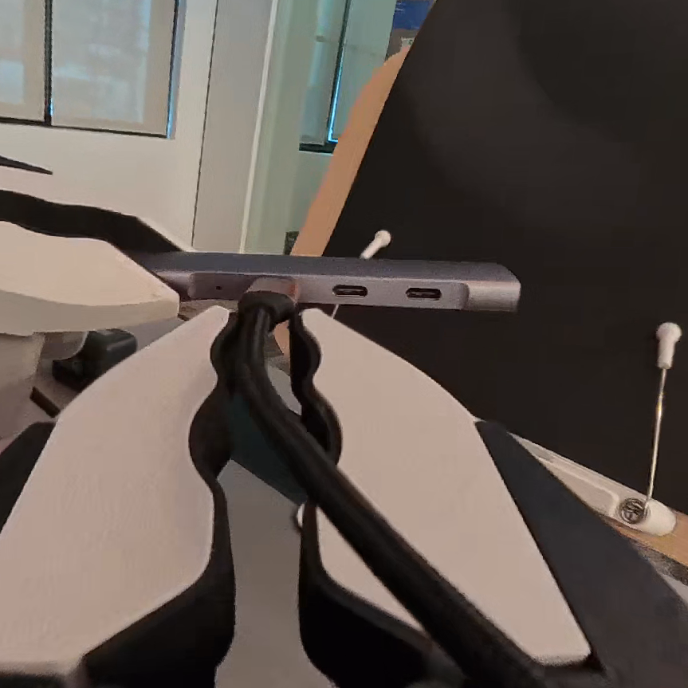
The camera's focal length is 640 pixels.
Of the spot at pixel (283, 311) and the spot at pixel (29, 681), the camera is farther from the spot at pixel (283, 311).
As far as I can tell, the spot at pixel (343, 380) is 0.10 m from the camera.
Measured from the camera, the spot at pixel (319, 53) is 4.24 m away.
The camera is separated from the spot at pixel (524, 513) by 0.08 m.
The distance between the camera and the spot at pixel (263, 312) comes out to 0.13 m.
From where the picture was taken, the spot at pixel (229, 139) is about 3.47 m away.
